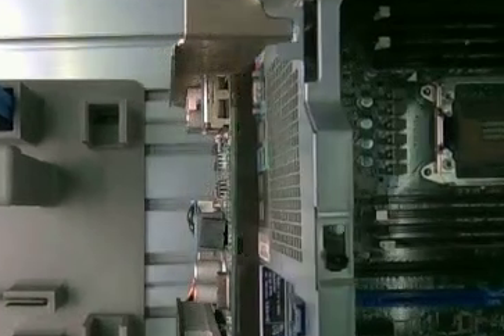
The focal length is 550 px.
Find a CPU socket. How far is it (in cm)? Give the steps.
Position in the image: (496, 122)
Edge pixels: (490, 78), (490, 185)
Apparent span = 185 - 78 = 107 px
Physical span ≈ 7.5 cm
Depth = focal length * physical span / apparent span = 550 * 7.5 / 107 = 38.6 cm
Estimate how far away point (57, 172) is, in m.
0.40
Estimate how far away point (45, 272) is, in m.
0.40
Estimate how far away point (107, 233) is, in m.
0.40
